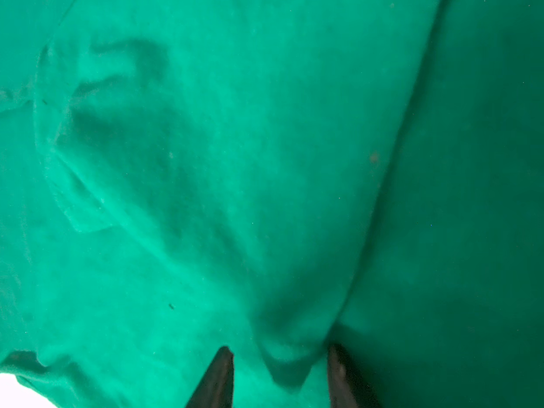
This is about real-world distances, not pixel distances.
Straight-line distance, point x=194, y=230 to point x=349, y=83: 0.07 metres.
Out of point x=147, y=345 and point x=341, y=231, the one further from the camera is point x=147, y=345.
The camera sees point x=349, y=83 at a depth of 0.07 metres.
